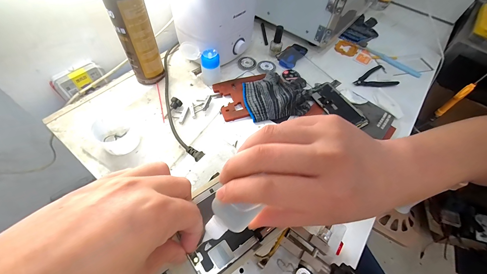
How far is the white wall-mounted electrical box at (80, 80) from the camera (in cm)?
45.1
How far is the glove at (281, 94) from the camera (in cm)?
49.1
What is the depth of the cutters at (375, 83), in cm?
55.0
